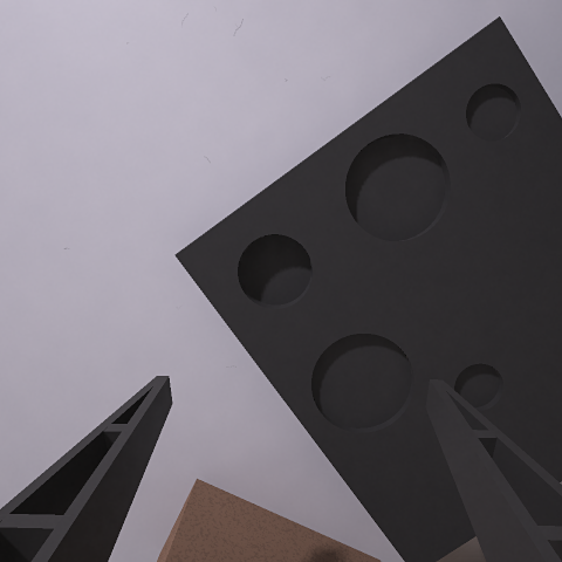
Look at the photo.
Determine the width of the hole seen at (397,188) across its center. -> 0.048 m
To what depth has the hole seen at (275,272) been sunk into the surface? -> 0.011 m
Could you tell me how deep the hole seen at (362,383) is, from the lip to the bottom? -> 0.005 m
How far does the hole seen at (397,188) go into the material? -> 0.006 m
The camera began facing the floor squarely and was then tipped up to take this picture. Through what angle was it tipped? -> 7°
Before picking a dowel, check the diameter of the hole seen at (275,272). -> 0.035 m
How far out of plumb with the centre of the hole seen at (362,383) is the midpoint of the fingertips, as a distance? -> 0.038 m
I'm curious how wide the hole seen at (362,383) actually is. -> 0.050 m
